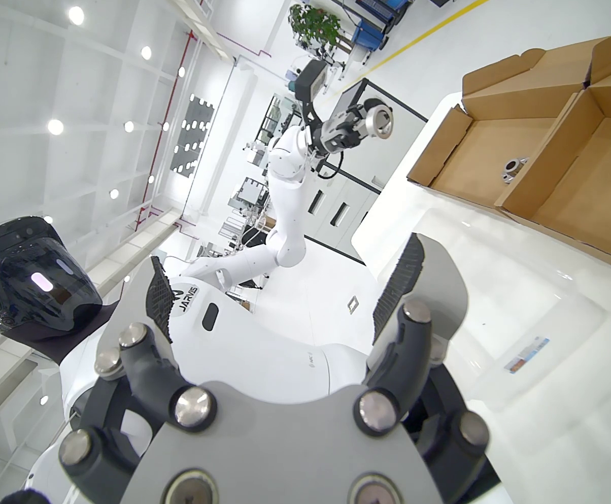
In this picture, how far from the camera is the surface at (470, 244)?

Approximately 50.2 centimetres.

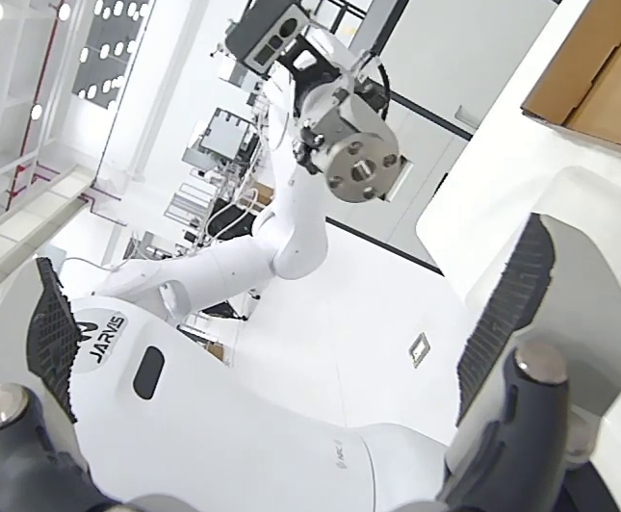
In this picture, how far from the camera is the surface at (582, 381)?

Approximately 7.9 centimetres.

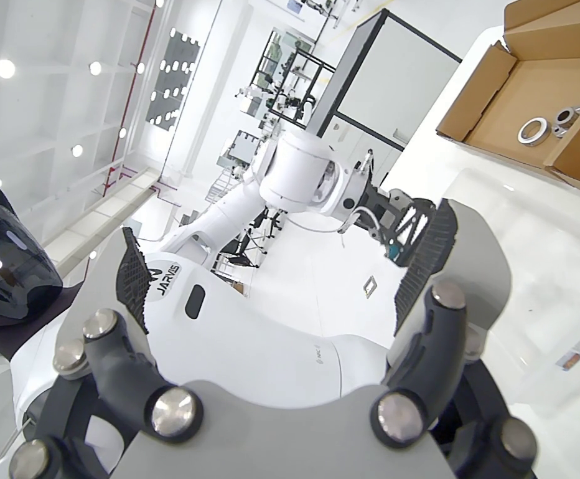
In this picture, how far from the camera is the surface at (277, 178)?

Approximately 39.8 centimetres.

